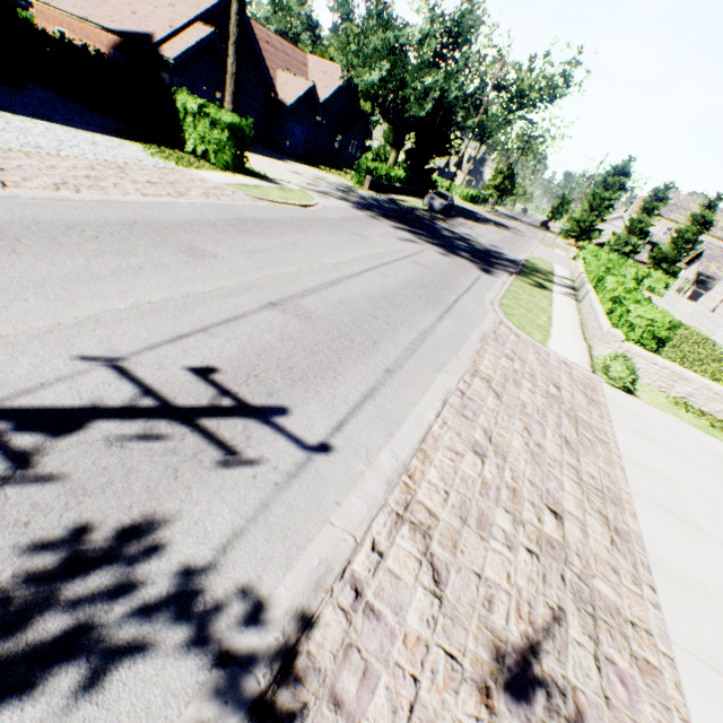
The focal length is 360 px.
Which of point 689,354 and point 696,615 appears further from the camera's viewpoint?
point 689,354

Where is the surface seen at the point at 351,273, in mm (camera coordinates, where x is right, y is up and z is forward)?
(-272, 2484, 10258)

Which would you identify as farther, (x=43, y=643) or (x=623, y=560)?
(x=623, y=560)

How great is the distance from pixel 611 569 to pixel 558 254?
125 feet

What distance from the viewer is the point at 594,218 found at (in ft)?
162

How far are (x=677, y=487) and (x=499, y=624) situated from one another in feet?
17.8

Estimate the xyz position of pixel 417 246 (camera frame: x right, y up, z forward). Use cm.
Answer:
(254, 521, 1644)

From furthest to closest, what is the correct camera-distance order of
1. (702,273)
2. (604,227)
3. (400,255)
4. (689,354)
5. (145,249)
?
(604,227)
(702,273)
(689,354)
(400,255)
(145,249)

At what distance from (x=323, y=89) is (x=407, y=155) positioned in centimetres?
1103

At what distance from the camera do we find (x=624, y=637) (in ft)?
12.1

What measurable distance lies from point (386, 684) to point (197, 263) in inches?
295

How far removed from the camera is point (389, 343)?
7.40m

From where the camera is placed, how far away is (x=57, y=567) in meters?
2.63

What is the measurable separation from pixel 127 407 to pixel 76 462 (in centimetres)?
80

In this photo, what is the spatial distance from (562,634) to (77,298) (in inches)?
285

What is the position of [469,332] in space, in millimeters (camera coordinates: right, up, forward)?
(2828, 755, 9477)

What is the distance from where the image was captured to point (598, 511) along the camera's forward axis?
17.0ft

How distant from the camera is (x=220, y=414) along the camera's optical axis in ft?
14.3

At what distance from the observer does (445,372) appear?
23.6 ft

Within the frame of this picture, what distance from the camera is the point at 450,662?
2945 millimetres

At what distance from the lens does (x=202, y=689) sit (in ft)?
7.74

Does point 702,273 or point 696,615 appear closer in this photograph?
point 696,615

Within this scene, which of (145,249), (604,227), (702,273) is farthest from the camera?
(604,227)
